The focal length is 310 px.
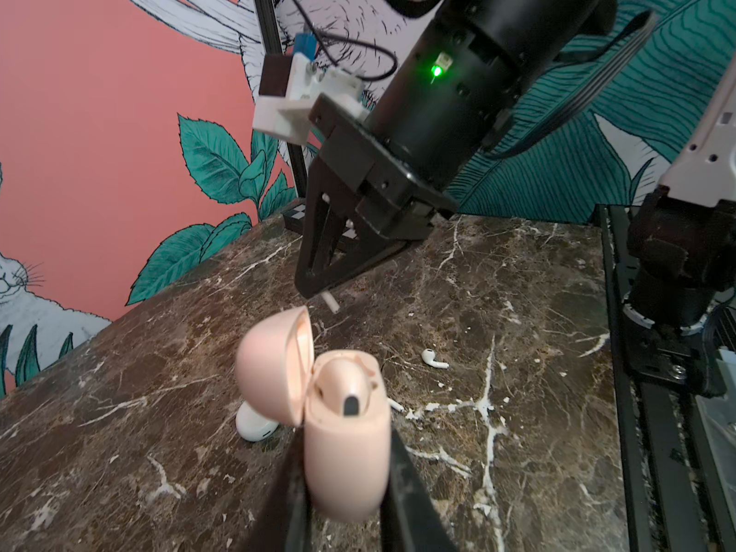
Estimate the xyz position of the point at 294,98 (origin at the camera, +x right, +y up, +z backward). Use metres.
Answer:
(-0.046, 0.102, -0.184)

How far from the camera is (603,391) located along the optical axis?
0.342 metres

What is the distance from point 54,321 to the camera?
475mm

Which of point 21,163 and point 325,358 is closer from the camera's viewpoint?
point 325,358

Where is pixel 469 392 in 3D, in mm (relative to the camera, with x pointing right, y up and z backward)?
(109, -119, -354)

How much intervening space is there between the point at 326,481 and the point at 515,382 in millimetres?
343

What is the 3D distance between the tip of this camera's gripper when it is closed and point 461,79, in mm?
143

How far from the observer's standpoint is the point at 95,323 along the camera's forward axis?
528 mm

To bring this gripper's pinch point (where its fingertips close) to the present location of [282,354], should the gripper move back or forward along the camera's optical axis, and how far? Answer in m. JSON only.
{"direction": "back", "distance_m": 0.017}

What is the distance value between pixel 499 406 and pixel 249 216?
2.300 feet

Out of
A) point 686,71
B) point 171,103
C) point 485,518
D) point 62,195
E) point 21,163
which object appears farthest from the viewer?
point 171,103

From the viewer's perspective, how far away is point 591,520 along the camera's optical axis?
10.28 inches

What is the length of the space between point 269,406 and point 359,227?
0.103 metres

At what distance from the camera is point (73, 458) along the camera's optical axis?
1.086 feet

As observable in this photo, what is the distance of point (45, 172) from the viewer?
43.8cm

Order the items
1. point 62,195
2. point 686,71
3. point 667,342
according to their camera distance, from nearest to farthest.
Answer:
1. point 667,342
2. point 62,195
3. point 686,71

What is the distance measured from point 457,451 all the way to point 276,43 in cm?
88.4

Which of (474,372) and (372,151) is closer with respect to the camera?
(372,151)

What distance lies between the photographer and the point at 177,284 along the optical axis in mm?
590

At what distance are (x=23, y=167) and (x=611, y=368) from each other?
0.813 metres

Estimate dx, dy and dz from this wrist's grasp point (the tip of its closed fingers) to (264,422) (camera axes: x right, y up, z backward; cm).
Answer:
(-10.3, -9.7, -23.2)

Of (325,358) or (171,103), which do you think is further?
(171,103)

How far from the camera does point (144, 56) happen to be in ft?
1.731

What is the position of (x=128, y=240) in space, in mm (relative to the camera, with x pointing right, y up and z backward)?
(-458, 64, -555)

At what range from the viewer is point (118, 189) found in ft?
1.733

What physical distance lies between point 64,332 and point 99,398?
0.194 meters

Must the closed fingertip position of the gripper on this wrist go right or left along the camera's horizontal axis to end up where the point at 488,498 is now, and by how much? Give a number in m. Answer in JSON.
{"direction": "right", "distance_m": 0.109}
